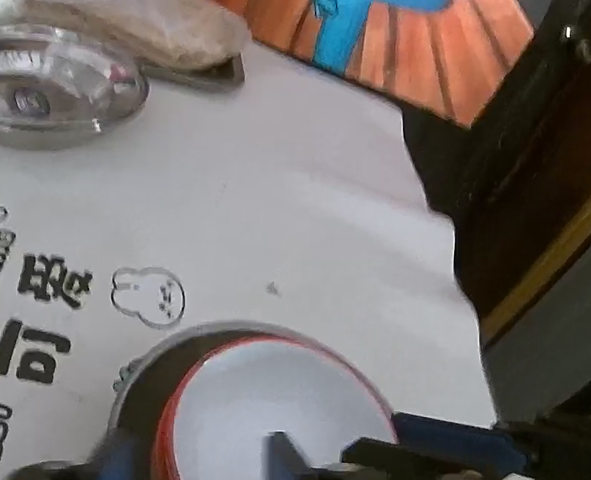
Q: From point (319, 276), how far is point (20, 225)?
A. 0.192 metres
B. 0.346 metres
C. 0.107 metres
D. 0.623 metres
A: A
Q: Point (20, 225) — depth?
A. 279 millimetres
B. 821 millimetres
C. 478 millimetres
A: A
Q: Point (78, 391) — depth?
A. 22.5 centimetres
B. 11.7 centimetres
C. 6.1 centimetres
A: A
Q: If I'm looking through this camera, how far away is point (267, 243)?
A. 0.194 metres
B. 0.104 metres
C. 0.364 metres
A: C
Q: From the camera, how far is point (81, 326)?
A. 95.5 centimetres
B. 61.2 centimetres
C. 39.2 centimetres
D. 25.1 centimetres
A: D
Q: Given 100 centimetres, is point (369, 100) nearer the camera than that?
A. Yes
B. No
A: A
